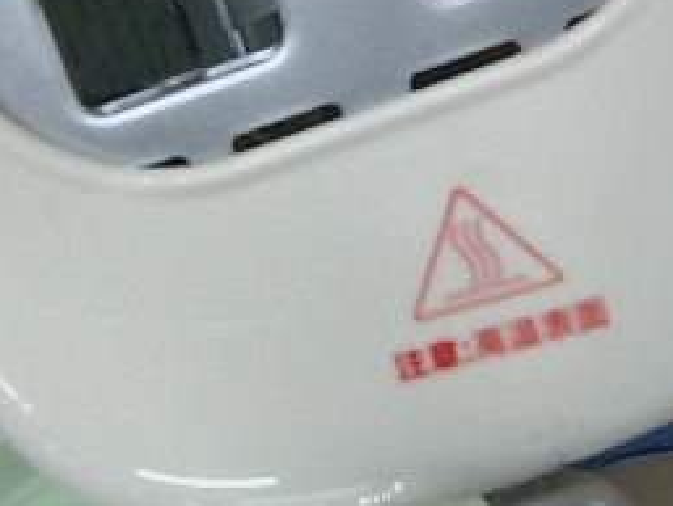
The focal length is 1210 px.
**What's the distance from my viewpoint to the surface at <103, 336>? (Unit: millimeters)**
About 144 millimeters.

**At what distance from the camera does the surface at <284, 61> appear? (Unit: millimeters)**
About 142 millimeters.

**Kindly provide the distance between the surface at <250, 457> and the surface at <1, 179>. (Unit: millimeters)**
About 43 millimeters.

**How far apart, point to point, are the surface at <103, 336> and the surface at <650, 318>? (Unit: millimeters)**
About 64 millimeters.

